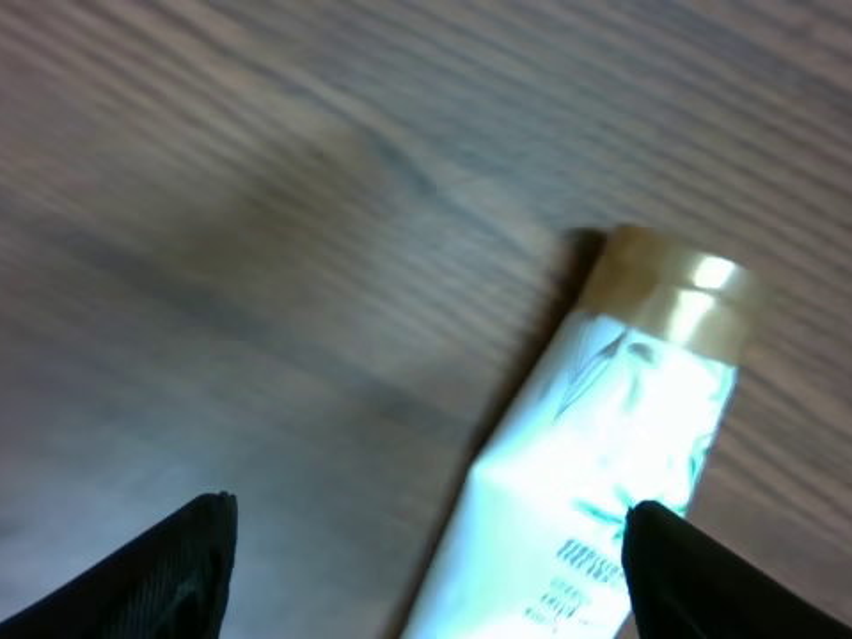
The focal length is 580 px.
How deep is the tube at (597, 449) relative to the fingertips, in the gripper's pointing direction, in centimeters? 7 cm more.
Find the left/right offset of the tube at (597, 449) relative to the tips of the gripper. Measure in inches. About 2 in right.
